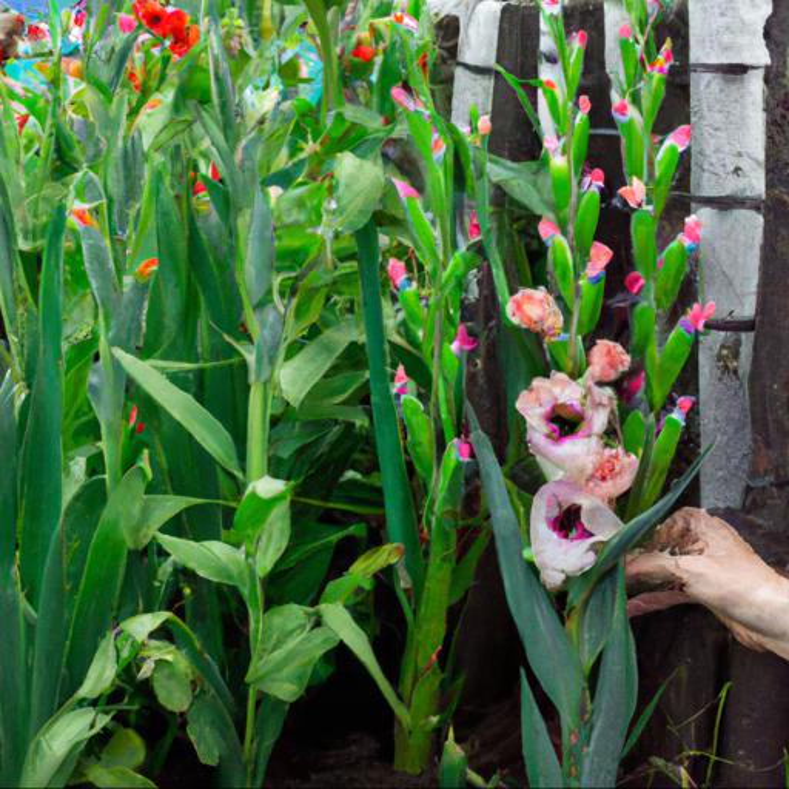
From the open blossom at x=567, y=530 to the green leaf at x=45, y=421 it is 0.50m.
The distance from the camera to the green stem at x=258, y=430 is 1.60m.
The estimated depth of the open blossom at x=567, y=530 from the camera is 1.64m.
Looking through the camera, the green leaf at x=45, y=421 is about 1.57m away.
